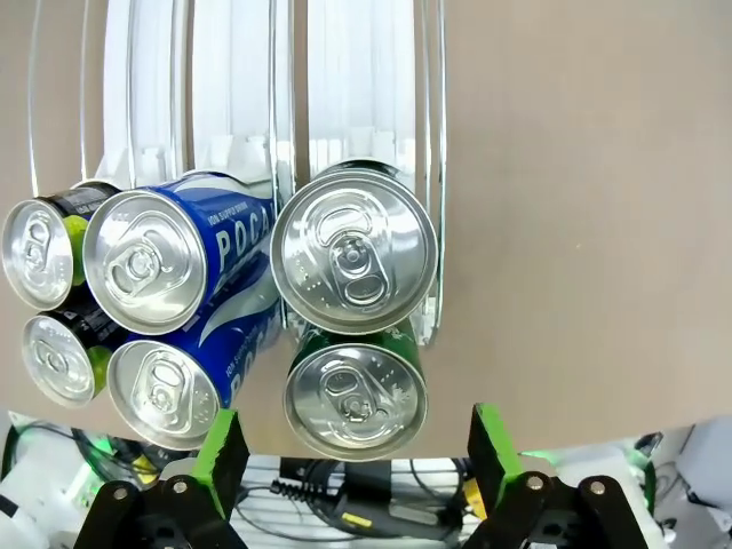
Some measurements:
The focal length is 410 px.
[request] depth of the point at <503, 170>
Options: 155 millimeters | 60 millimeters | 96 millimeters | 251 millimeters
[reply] 251 millimeters
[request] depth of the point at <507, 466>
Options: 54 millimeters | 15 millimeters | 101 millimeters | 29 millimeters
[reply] 101 millimeters
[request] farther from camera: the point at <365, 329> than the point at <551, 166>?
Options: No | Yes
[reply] No
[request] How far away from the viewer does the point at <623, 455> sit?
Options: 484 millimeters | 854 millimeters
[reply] 484 millimeters
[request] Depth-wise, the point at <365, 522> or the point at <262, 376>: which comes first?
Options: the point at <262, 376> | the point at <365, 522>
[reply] the point at <262, 376>
